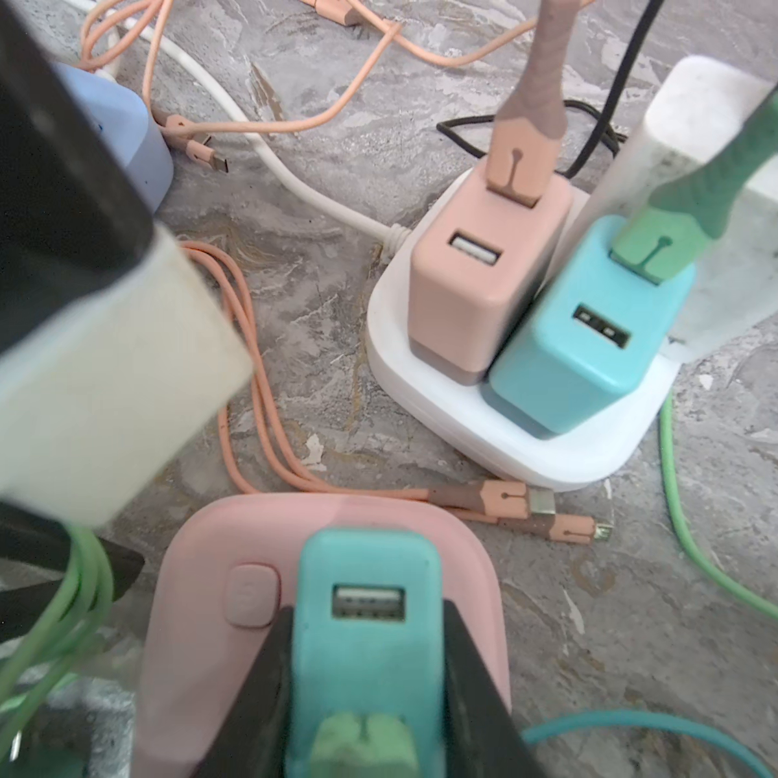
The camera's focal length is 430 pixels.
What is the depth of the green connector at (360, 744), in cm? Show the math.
True span ≈ 1.5 cm
Endpoints: (312, 744), (414, 744)
Span in pixels = 414 - 312 = 102 px
Distance from the camera = focal length * true span / span in pixels = 430 * 1.5 / 102 = 6.3 cm
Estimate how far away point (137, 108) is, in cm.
18.4
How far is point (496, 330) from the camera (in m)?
0.11
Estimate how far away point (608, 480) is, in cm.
15.8
